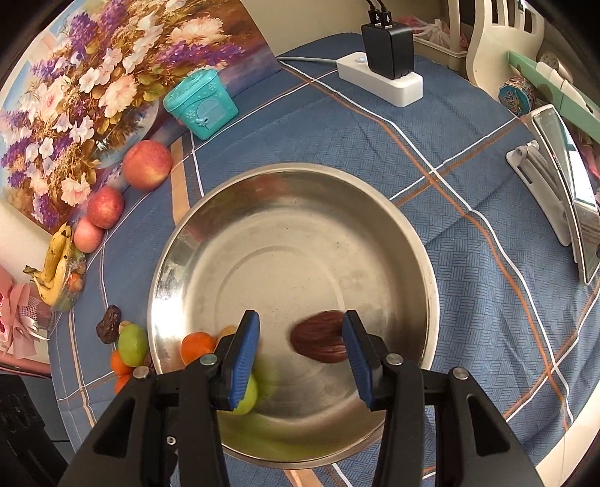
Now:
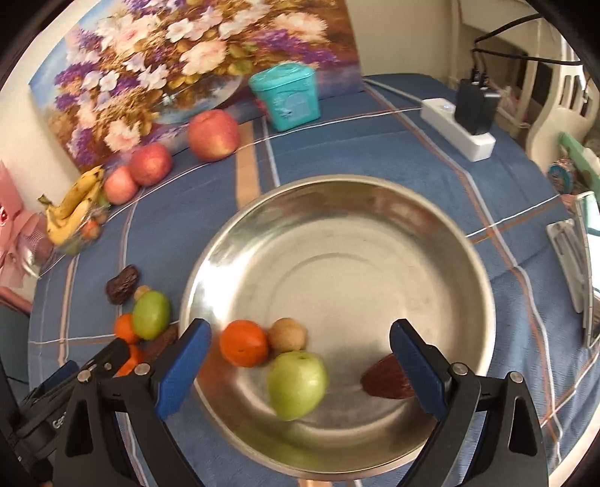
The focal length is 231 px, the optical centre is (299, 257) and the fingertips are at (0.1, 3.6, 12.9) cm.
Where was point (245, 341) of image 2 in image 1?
[196, 352]
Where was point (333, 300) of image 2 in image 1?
[269, 296]
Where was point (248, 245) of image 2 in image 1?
[188, 264]
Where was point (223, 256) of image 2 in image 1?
[170, 280]
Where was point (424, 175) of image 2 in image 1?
[343, 139]
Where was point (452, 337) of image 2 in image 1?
[394, 311]
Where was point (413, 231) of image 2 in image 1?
[332, 205]
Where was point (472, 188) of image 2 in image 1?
[401, 136]
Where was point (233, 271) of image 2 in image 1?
[182, 291]
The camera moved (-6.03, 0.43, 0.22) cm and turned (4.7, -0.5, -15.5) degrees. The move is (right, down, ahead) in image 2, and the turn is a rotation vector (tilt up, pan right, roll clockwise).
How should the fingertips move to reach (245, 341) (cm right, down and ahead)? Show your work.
Match in image 1: (196, 352)
Lens distortion: too large to triangulate
Estimated depth ≈ 15.0 cm
Right of the camera ≈ -3.8 cm
Down from the camera ≈ 5.8 cm
Offset = (right, down, depth) - fingertips = (-3.8, 5.8, 15.0) - (0.1, 3.6, 12.9) = (-3.9, 2.2, 2.1) cm
Would the fingertips close on that exact spot? no
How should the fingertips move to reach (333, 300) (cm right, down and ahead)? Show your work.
Match in image 1: (269, 296)
Lens distortion: small
Corrected for the turn = (269, 296) rotated by (-4.7, 0.5, 15.5) degrees = (259, 306)
Shift in x = 259 - 333 = -74 px
Pixels from centre = 259 - 299 = -40 px
Depth = (focal length · move right - pixels from centre · move ahead) / shift = (231 · (-6.03) - (-40) · 0.22) / (-74) = (-1392.93 - (-8.8)) / (-74) = -1384.13 / (-74) = 18.7 cm
Right of the camera ≈ 2.9 cm
Down from the camera ≈ 3.6 cm
Offset = (right, down, depth) - fingertips = (2.9, 3.6, 18.7) - (0.1, 3.6, 12.9) = (2.8, 0.0, 5.8) cm
Would the fingertips close on that exact spot? no
